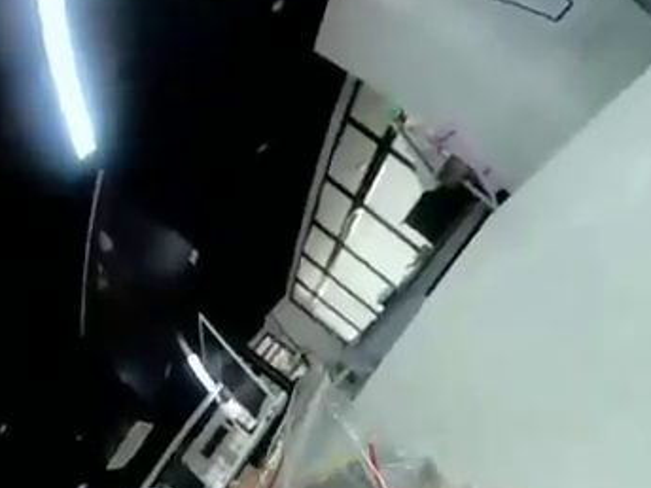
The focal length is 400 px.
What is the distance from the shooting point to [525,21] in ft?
6.541

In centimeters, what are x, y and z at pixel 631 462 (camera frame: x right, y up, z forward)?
(9.6, -6.6, 8.5)

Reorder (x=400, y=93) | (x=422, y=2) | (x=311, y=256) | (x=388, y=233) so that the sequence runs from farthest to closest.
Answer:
(x=311, y=256)
(x=388, y=233)
(x=400, y=93)
(x=422, y=2)

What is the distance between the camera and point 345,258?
201.75 inches

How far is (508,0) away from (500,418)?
263.1 cm

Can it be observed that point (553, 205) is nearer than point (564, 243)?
No

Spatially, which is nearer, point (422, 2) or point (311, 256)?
point (422, 2)

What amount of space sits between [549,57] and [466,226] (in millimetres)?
1329

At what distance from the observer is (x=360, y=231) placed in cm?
471.2

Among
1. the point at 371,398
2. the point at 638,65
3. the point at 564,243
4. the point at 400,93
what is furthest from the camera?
the point at 400,93

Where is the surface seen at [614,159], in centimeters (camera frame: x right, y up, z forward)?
(32.7, 12.0, 38.0)

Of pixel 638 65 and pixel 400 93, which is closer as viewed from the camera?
pixel 638 65

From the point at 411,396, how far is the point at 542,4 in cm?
250.7

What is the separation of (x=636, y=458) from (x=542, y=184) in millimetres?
780

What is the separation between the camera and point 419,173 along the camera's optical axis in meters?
2.756

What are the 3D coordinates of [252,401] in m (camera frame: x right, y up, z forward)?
(-0.182, -0.358, 0.880)

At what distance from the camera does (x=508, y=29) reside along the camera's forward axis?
2072 millimetres

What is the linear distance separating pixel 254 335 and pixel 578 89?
192.67 inches

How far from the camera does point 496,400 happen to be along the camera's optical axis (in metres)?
0.220

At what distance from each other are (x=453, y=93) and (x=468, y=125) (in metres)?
0.249

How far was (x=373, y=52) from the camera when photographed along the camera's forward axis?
2.671m

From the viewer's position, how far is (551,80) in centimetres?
205.3

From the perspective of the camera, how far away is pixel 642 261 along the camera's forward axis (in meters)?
0.172
